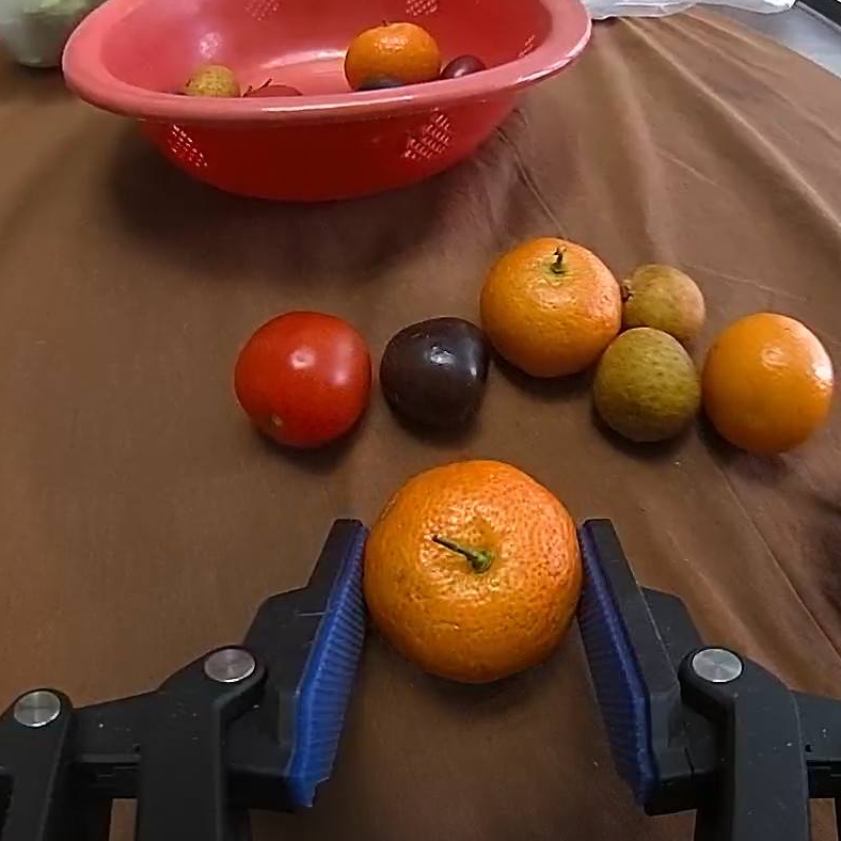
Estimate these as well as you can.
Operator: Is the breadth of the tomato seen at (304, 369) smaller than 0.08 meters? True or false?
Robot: true
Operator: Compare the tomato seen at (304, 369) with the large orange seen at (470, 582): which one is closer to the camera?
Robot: the large orange
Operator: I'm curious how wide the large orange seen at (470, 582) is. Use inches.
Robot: 1.5 inches
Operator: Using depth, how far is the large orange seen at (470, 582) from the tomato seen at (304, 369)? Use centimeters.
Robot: 6.8 centimeters
